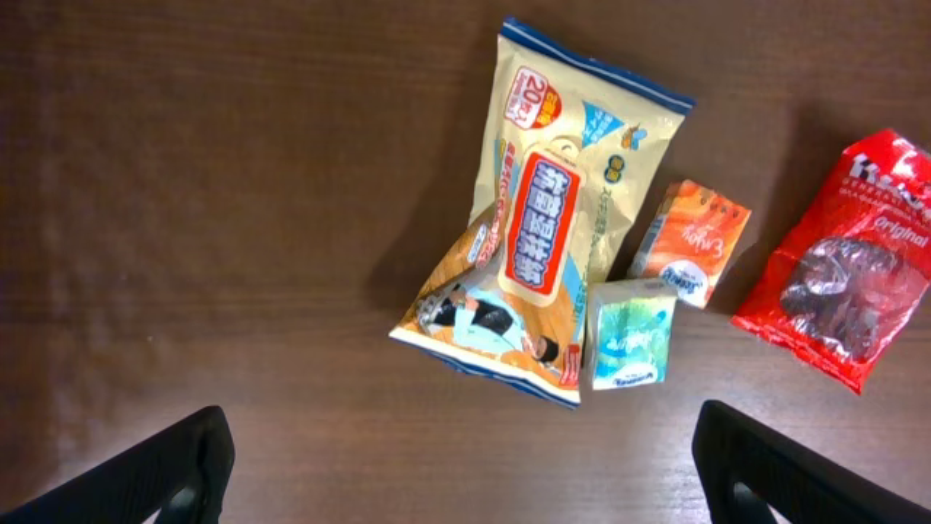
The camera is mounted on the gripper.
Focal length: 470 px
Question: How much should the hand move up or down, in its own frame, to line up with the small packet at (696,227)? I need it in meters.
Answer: down 0.046 m

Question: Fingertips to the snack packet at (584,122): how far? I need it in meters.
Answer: 0.254 m

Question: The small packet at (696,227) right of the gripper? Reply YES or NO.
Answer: YES

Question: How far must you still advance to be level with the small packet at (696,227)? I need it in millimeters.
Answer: 225 mm

